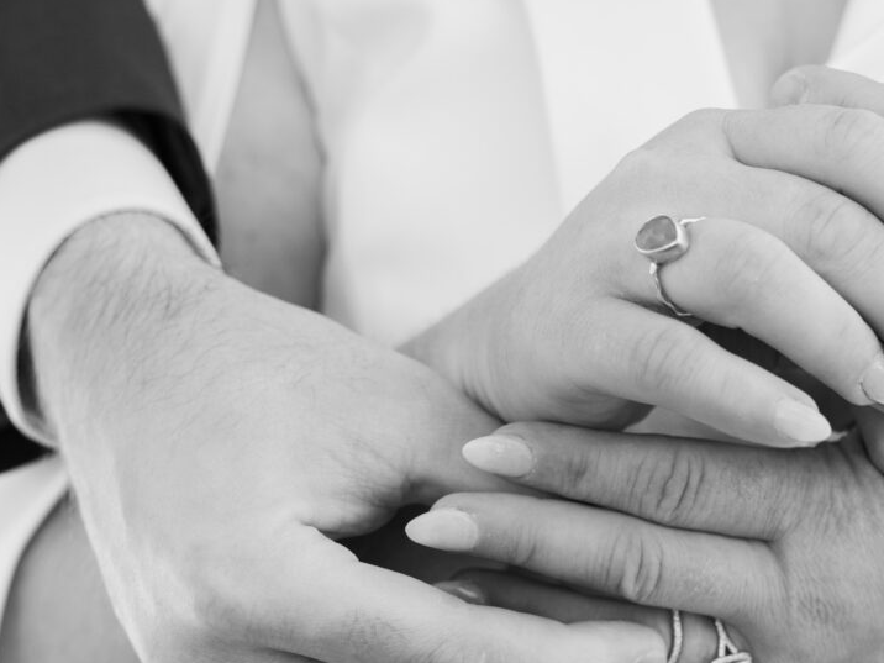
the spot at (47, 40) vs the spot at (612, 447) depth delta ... 8 cm
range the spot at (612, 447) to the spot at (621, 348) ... 4 cm
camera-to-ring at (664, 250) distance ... 38 cm
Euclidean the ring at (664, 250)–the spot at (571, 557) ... 8 cm
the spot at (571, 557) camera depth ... 41 cm
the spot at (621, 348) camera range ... 38 cm
